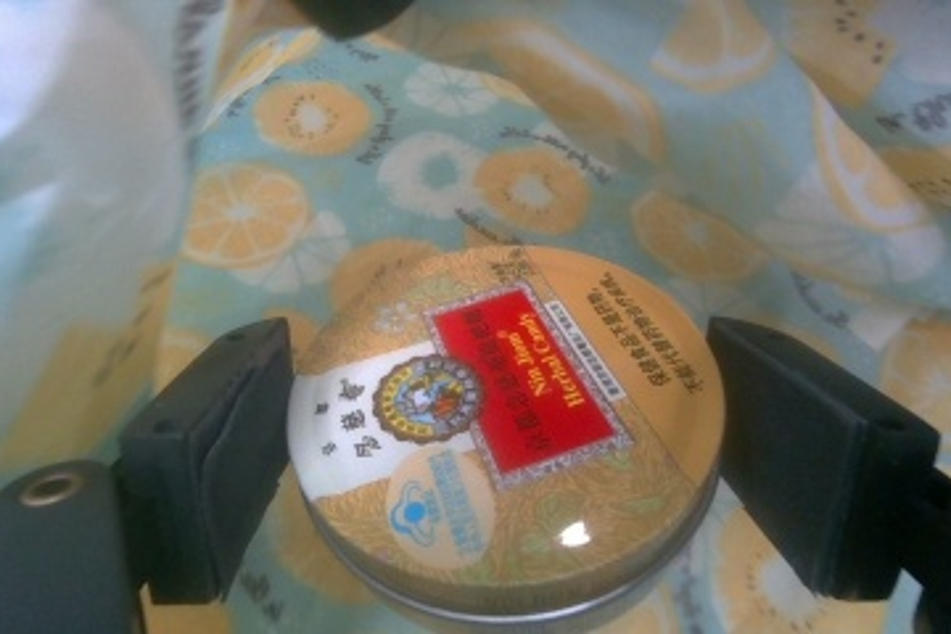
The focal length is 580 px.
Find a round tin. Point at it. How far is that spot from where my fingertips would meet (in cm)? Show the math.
Where the fingertips would meet: pixel (490, 355), depth ≈ 11.4 cm
Round tin: pixel (511, 429), depth ≈ 7.8 cm
Forward = object depth − fingertip depth = 7.8 − 11.4 = -3.6 cm
Right of the fingertips ≈ 0.0 cm
Down from the fingertips ≈ 0.8 cm
Total distance = √(forward² + right² + down²) = √((-3.6)² + 0.0² + 0.8²) = 3.7 cm
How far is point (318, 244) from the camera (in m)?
0.20
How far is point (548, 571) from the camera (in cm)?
6.6
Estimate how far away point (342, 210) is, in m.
0.21
